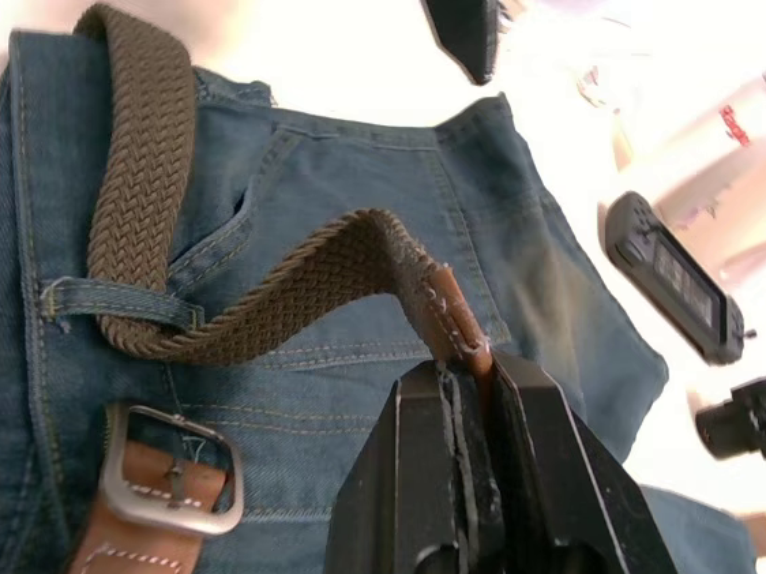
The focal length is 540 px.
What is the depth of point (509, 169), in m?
0.358
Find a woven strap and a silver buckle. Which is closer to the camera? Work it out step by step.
Woven strap: pixel (363, 255), depth ≈ 11.9 cm
Silver buckle: pixel (172, 514), depth ≈ 14.2 cm
Depths: 11.9 < 14.2
Closer to the camera: woven strap
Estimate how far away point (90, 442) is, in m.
0.154
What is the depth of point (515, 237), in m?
0.363
